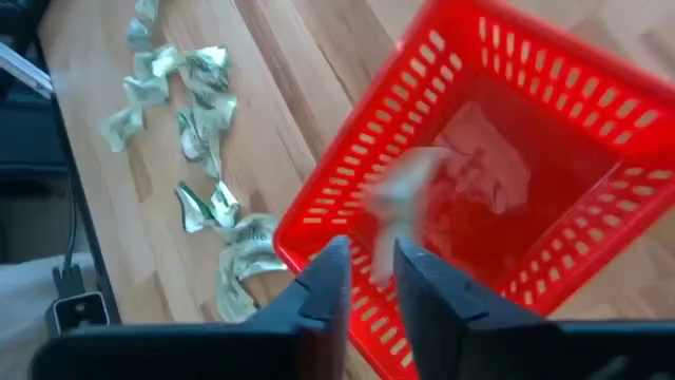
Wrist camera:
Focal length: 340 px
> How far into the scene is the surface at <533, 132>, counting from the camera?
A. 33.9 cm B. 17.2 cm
B. 17.2 cm
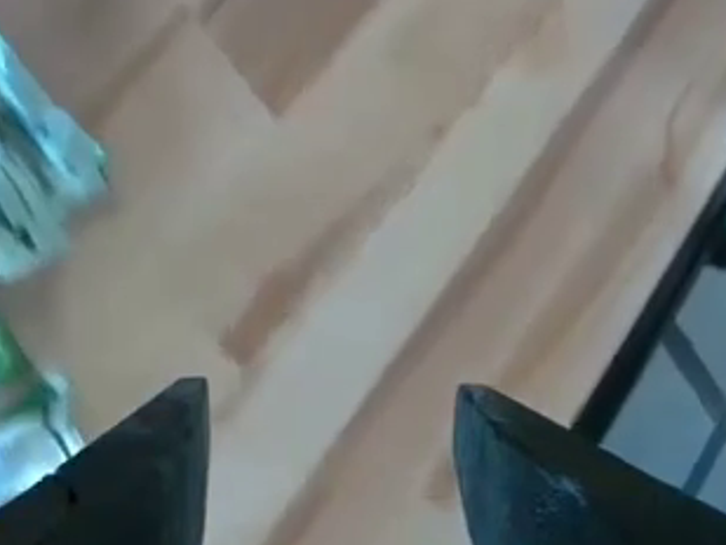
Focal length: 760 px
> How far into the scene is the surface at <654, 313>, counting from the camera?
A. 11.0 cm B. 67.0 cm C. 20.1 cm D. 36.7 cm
D. 36.7 cm
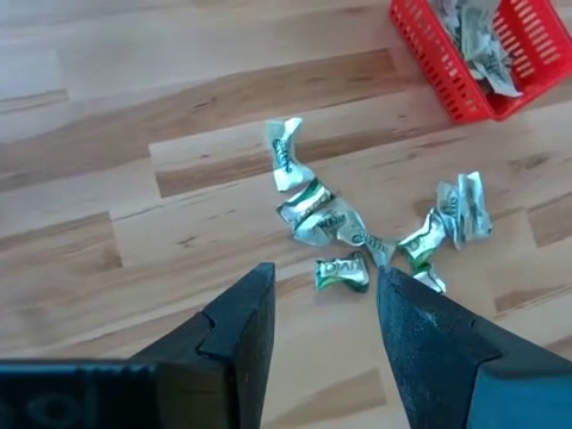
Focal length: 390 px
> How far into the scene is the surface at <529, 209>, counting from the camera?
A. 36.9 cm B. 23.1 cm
A. 36.9 cm
